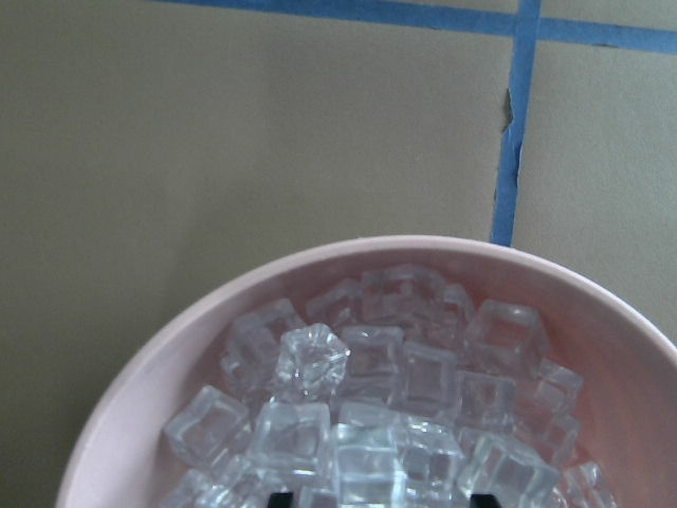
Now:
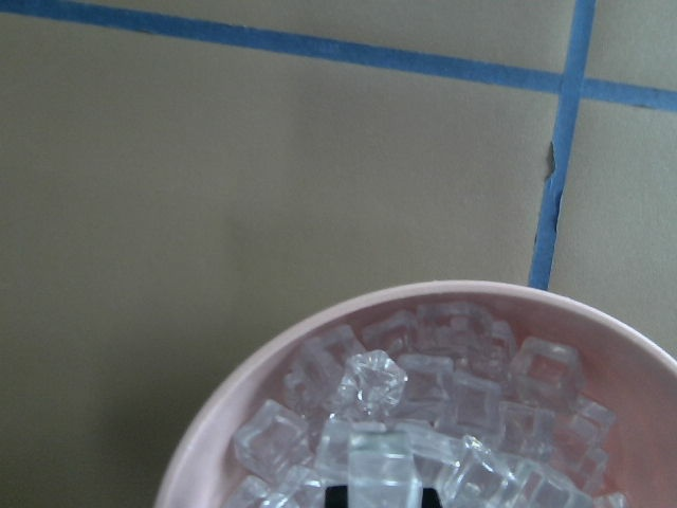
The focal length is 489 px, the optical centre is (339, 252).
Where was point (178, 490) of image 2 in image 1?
[88, 491]
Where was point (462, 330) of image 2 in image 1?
[412, 297]
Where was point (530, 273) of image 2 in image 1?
[491, 233]
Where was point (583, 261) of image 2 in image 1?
[547, 218]
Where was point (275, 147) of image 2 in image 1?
[206, 110]
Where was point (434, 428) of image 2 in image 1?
[387, 405]
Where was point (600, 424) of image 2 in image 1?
[567, 390]
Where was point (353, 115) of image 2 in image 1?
[290, 70]
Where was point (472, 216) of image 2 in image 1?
[425, 175]
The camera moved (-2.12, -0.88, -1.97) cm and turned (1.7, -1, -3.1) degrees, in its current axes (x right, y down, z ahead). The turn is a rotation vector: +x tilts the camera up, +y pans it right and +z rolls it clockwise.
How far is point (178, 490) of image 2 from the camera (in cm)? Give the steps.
Match in image 1: (88, 491)
Lens distortion: small
Without the rotation = (88, 491) rotated by (-1.7, 1, 3.1) degrees = (82, 493)
Shift in x = 82 − 178 = -96 px
Pixels from centre = 82 − 339 = -257 px
Depth = (focal length × move right − pixels from centre × move ahead) / shift = (489 × (-2.12) − (-257) × (-1.97)) / (-96) = (-1036.68 − 506.29) / (-96) = -1542.97 / (-96) = 16.1 cm
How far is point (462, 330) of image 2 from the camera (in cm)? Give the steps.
Match in image 1: (412, 297)
Lens distortion: small
Without the rotation = (412, 297) rotated by (-1.7, 1, 3.1) degrees = (418, 316)
Shift in x = 418 − 462 = -44 px
Pixels from centre = 418 − 339 = 79 px
Depth = (focal length × move right − pixels from centre × move ahead) / shift = (489 × (-2.12) − 79 × (-1.97)) / (-44) = (-1036.68 − (-155.63)) / (-44) = -881.05 / (-44) = 20.0 cm
